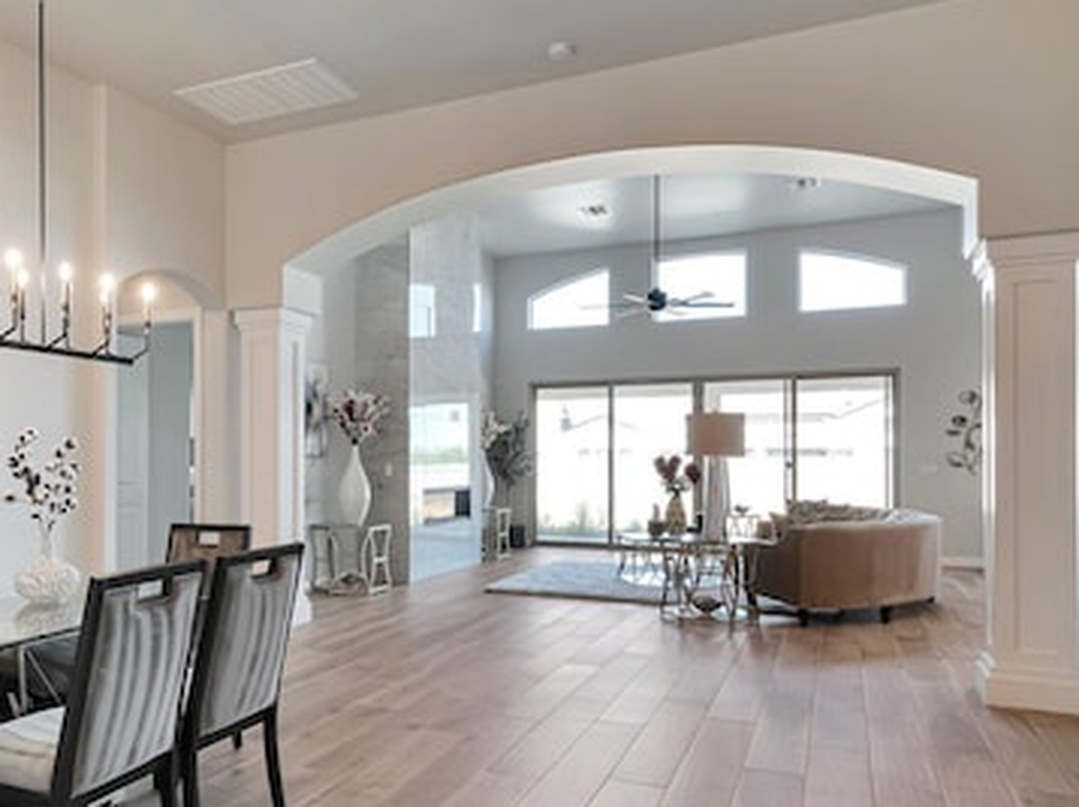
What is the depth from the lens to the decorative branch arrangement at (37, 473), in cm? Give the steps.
Edges: (41, 435), (42, 529)
Physical size parallel to the image plane ≈ 35.8 cm
Apparent size = √((42 − 41)² + (529 − 435)²) = 94 px
Focal length ≈ 860 px
Depth = focal length × physical size ÷ apparent size = 860 × 35.8 ÷ 94 = 327.5 cm
